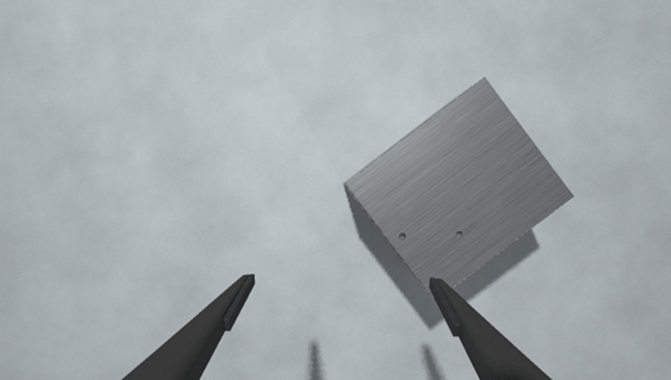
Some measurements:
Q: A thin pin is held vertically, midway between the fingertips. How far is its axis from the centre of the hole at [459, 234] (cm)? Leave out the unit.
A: 7
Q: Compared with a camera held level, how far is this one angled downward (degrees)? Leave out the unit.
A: 89
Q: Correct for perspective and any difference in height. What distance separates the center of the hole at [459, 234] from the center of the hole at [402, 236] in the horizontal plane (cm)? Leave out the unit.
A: 3
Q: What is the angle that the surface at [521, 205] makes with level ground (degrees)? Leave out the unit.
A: 0
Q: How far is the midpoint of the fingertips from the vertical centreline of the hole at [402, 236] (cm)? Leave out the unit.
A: 4
